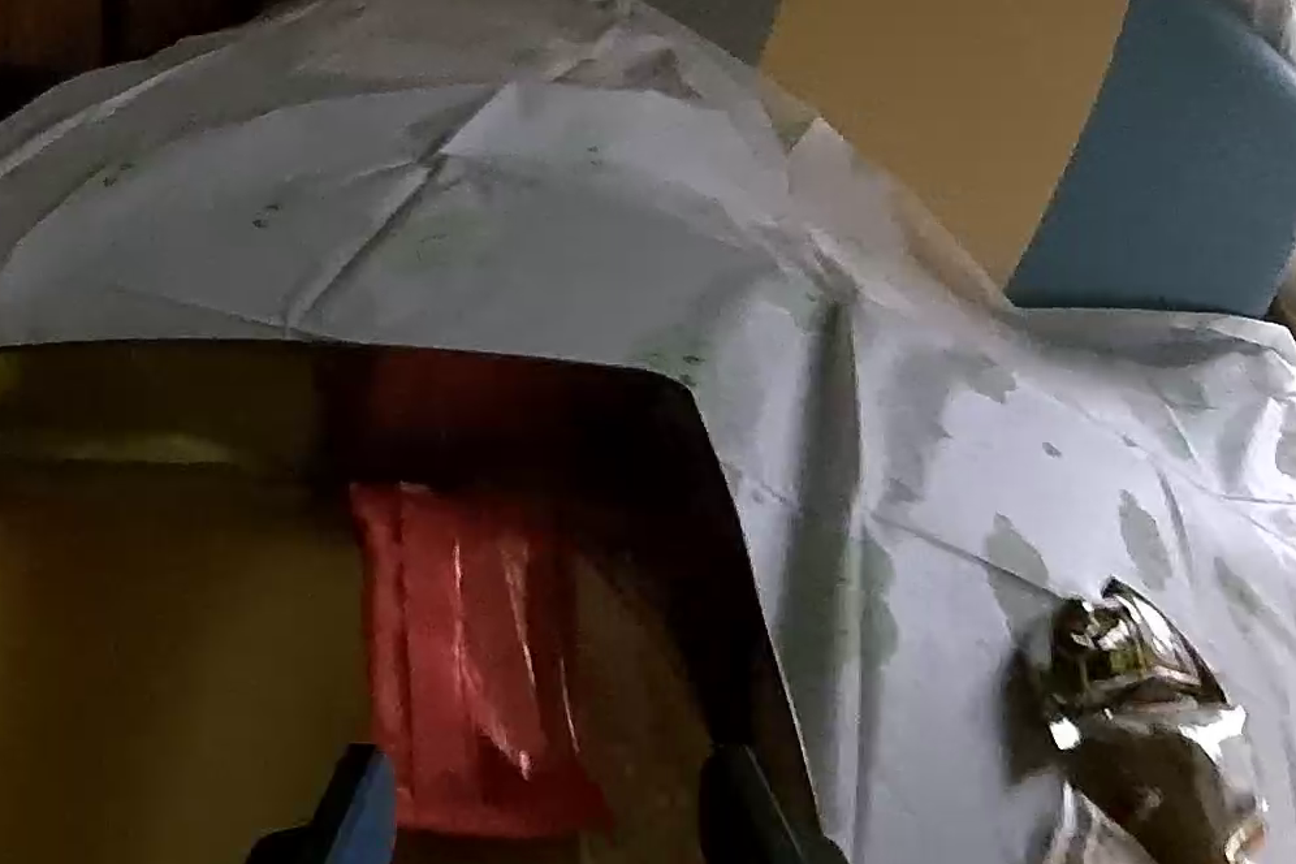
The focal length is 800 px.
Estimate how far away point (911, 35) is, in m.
0.69
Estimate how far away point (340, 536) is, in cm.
24.5
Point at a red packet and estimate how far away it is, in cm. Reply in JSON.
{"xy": [472, 625], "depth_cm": 21.3}
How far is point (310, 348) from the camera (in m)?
0.23
